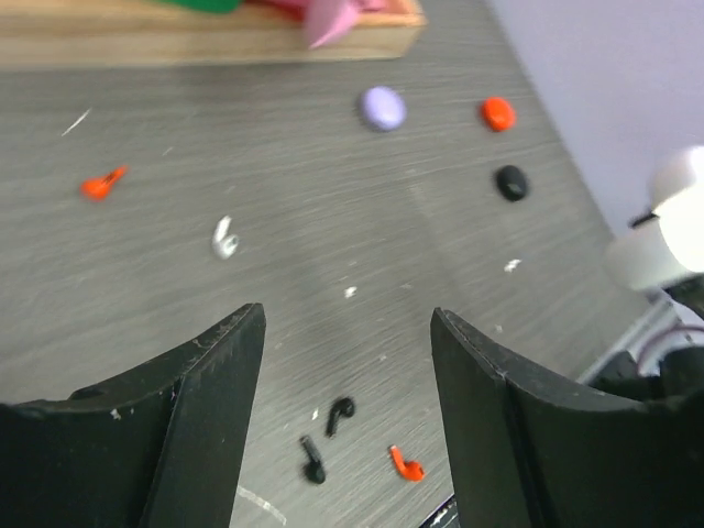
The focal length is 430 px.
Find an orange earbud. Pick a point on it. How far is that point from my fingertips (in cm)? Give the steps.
Where the fingertips would meet: at (345, 314), depth ~ 14.9 cm
Orange earbud: at (409, 470), depth ~ 33.7 cm
Ahead = object depth - fingertip depth = 33.7 - 14.9 = 18.8 cm
Right of the fingertips ~ 4.7 cm
Down from the fingertips ~ 14.3 cm
Straight-line distance = sqrt(ahead**2 + right**2 + down**2) = sqrt(18.8**2 + 4.7**2 + 14.3**2) = 24.1 cm
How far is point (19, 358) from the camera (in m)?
0.24
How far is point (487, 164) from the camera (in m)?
0.56
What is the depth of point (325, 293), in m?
0.36
